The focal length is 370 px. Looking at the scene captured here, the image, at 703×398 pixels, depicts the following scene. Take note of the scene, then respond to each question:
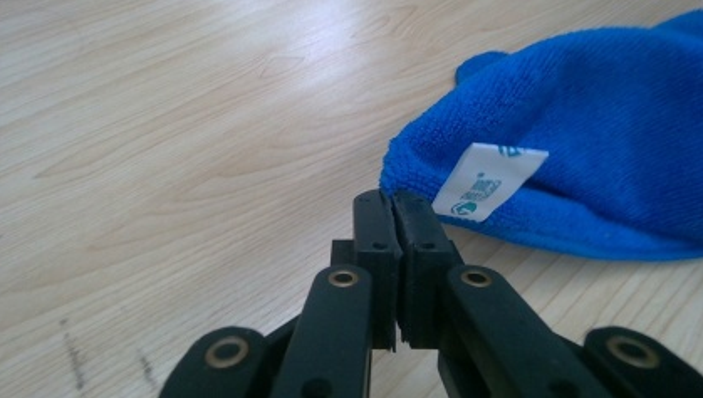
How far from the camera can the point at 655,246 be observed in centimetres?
15.7

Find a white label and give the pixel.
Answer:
[489,182]

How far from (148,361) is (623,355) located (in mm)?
147

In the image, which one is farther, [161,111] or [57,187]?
[161,111]

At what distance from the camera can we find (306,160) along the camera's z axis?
18.7 cm

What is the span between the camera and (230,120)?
0.661 ft

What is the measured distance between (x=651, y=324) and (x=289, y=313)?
14.6cm

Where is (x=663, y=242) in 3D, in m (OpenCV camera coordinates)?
(0.136, 0.019, 0.158)

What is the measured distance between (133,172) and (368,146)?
119 millimetres

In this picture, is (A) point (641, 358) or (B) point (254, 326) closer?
(A) point (641, 358)

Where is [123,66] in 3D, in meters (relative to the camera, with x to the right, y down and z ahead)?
(-0.142, -0.082, 0.224)

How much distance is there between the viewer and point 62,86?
213 mm

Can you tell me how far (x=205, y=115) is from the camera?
20.3 centimetres

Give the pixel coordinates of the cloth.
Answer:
(599,125)

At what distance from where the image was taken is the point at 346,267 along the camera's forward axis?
0.248ft

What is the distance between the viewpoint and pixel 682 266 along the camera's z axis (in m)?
0.160

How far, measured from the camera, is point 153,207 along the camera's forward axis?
0.561 ft

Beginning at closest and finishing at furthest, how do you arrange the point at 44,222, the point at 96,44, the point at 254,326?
the point at 254,326 < the point at 44,222 < the point at 96,44
